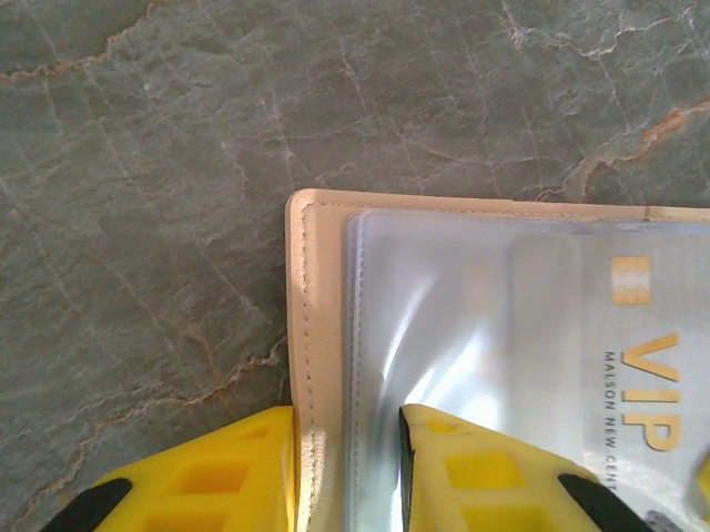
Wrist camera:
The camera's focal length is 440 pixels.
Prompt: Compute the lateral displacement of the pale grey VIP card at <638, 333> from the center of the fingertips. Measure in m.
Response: Roughly 0.069 meters right for the pale grey VIP card at <638, 333>.

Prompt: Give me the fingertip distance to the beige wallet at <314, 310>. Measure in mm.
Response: Close to 27 millimeters.

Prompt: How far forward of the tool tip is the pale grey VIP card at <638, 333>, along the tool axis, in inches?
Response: Around 0.8 inches to go.

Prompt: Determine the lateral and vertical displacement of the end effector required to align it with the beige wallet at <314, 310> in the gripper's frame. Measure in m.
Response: To line the gripper up with the beige wallet at <314, 310> in its own frame, it should move 0.009 meters left and 0.023 meters up.

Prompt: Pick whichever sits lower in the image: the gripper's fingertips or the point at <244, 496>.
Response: The point at <244, 496> is lower in the image.

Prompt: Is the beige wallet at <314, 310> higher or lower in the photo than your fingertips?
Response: In the photo, the beige wallet at <314, 310> appears higher than the fingertips.

